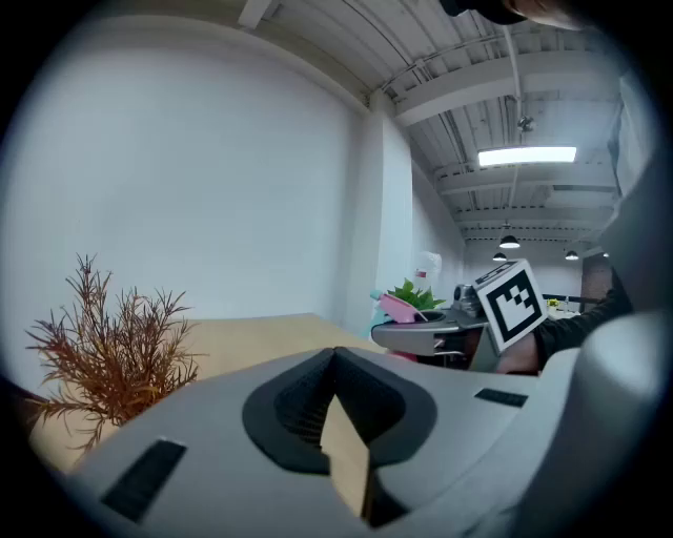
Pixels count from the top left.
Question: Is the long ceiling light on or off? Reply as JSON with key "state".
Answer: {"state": "on"}

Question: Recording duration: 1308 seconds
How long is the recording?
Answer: 1308 seconds

Question: At what distance from the camera does the spot at pixel 216,351 appear?
Answer: About 42 cm

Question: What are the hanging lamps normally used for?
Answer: They are used to light up the room.

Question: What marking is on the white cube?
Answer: It has a black-and-white square marker pattern, like a QR-style tag.

Question: Find which of the spot at pixel 198,228 and the spot at 402,308 lies farther from the camera.
Answer: The spot at pixel 198,228

